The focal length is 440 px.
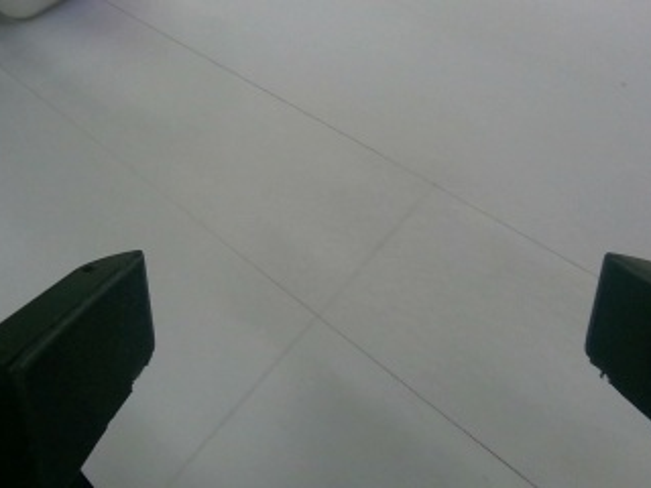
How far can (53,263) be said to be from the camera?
0.749 feet

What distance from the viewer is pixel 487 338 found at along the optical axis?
7.49 inches

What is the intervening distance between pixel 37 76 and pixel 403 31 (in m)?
0.255

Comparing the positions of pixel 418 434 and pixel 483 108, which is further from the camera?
pixel 483 108

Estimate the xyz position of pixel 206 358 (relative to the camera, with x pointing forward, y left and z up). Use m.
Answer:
(0.197, 0.053, -0.051)

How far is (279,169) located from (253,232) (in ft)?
0.138

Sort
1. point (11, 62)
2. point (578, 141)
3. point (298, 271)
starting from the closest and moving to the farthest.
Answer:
point (298, 271) < point (578, 141) < point (11, 62)

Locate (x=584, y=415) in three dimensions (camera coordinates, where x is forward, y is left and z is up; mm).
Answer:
(172, -102, -67)

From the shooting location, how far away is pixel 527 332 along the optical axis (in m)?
0.190

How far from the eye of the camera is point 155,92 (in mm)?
287

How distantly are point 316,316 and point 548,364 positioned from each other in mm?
100

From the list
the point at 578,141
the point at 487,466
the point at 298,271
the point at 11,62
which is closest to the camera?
the point at 487,466

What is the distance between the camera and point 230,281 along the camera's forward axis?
0.704ft

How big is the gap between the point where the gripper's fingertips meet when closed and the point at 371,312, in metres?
0.092

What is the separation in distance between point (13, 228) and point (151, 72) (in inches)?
5.24

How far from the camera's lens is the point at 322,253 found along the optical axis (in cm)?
21.8

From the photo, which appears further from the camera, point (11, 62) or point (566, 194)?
point (11, 62)

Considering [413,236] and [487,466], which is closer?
[487,466]

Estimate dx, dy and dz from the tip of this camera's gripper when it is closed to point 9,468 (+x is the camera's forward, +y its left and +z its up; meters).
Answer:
(-0.056, 0.050, -0.022)

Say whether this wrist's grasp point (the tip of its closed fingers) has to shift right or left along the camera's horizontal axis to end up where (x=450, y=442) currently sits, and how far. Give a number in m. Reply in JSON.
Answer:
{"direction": "right", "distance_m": 0.040}

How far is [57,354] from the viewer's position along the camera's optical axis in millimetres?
61

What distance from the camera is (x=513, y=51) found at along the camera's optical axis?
27.8 centimetres

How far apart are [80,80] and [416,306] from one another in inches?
10.62

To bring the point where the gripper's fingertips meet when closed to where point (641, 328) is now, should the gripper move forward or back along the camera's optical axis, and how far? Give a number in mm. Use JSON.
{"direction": "back", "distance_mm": 33}

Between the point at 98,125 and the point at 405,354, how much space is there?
231 millimetres

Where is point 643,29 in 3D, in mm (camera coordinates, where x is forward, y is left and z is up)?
(278, -203, 137)

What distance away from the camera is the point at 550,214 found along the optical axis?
0.713 ft
